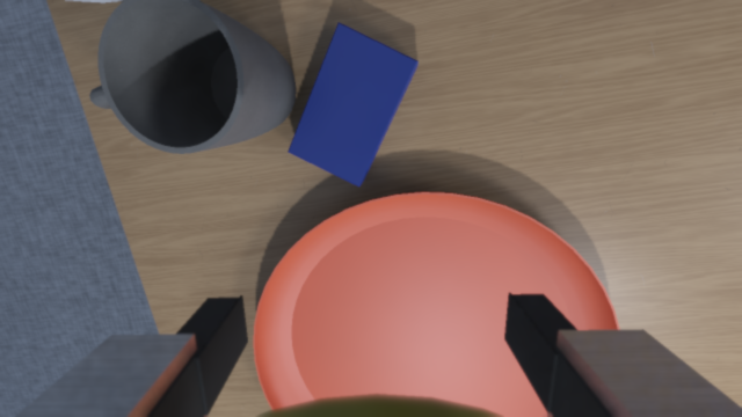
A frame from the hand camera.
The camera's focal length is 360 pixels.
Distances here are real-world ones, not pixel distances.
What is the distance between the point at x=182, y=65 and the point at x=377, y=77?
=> 118 mm
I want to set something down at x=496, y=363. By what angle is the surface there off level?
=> 0 degrees
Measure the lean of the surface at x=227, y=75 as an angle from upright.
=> 90 degrees
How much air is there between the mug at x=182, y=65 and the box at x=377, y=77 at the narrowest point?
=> 11 mm
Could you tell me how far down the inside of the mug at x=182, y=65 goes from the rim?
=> 83 mm
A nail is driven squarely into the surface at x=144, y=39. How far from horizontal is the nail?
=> 1 degree
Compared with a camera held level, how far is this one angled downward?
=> 73 degrees
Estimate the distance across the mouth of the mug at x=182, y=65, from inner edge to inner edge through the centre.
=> 65 mm
